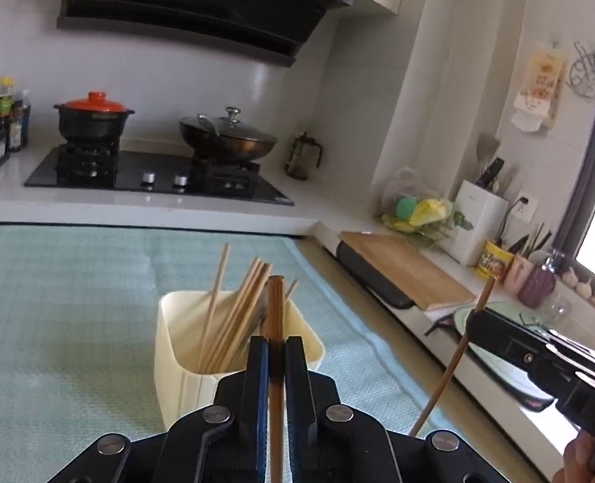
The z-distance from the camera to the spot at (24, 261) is 0.476m.
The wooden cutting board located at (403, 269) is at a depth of 0.742m.
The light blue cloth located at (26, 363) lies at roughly 0.311m from the camera.
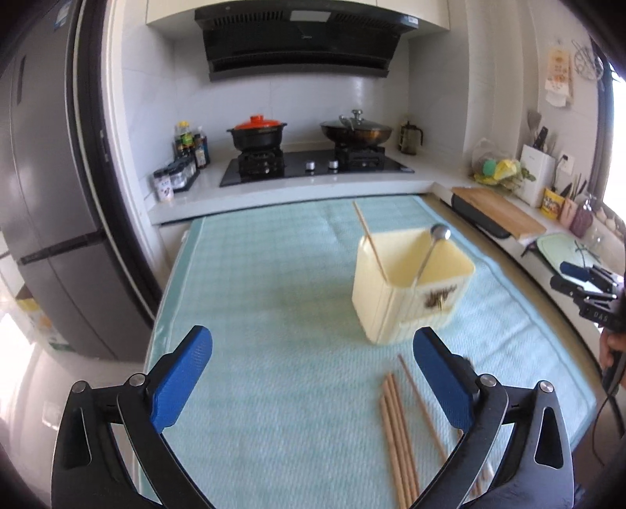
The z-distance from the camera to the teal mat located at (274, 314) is 0.408m.
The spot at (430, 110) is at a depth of 0.954m.
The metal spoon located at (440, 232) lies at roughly 0.369m from the camera.
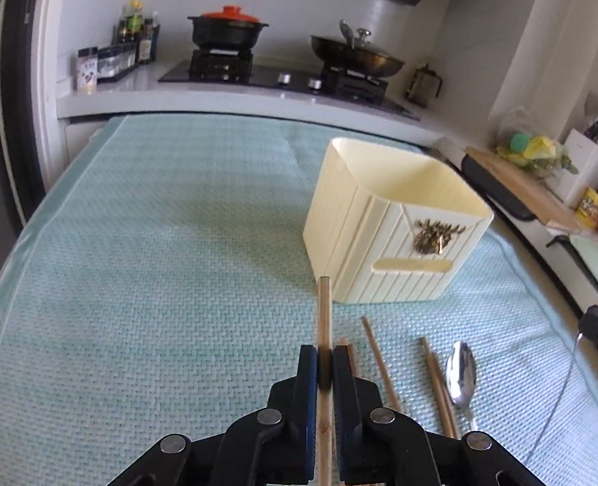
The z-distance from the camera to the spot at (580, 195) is 0.712m.
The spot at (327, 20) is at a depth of 1.012m.
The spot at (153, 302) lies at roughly 0.262m from the camera.
